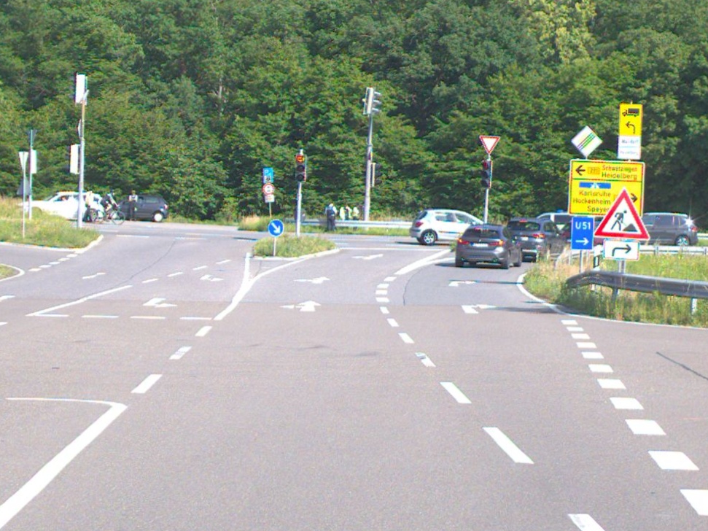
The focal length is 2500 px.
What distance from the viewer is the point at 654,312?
45.8 m

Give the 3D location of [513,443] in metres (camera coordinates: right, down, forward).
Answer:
(1.20, 1.33, 18.83)

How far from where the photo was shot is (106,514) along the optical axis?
43.9 feet

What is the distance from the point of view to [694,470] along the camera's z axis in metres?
16.9

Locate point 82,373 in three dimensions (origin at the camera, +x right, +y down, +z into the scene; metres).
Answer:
(-2.83, 1.12, 26.07)

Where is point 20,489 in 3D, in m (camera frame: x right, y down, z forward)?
(-1.94, 1.29, 14.51)

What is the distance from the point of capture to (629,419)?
21503 millimetres

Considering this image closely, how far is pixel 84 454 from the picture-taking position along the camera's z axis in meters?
16.8

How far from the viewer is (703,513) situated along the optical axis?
14.2 m

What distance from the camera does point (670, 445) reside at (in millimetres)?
18986

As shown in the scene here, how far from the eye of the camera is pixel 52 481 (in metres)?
15.1

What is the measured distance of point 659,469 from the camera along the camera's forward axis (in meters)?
16.8
